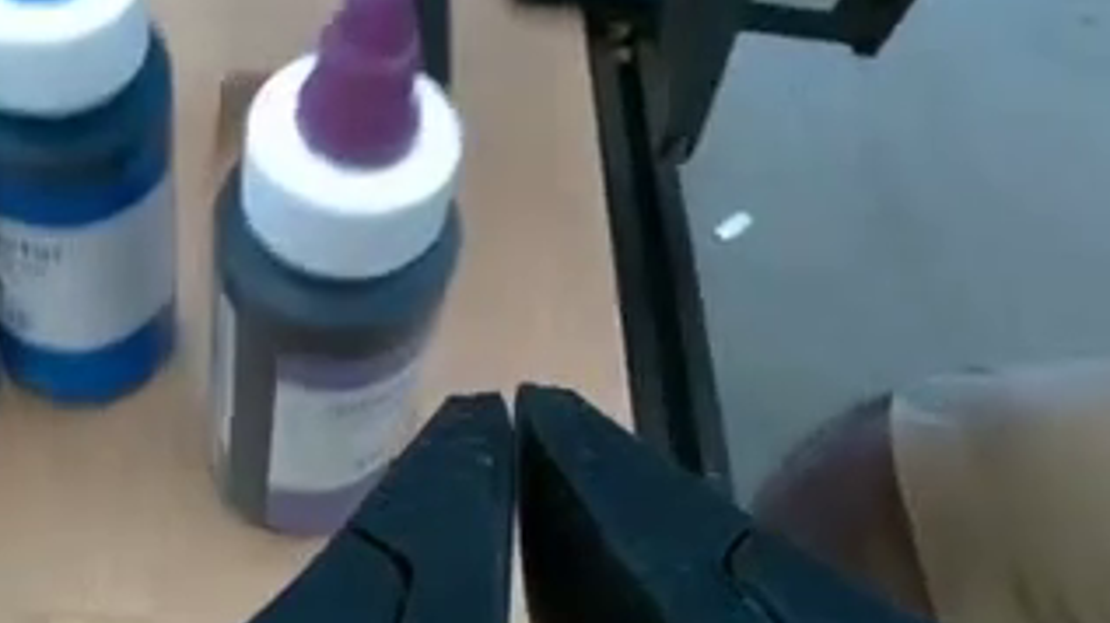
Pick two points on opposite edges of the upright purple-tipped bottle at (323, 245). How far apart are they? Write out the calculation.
Actual size ≈ 3.2 cm
Endpoints: (214, 242), (455, 250)
Size in pixels = √((455 - 214)² + (250 - 242)²) = 241 px
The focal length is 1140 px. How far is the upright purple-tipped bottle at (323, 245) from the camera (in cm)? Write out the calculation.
Distance = focal length × actual size / size in pixels = 1140 × 3.2 / 241 = 15.1 cm
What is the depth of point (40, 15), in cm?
14.4
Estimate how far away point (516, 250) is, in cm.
24.9
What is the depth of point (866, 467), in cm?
70.8
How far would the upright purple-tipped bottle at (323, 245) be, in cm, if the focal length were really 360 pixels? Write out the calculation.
Distance = focal length × actual size / size in pixels = 360 × 3.2 / 241 = 4.8 cm
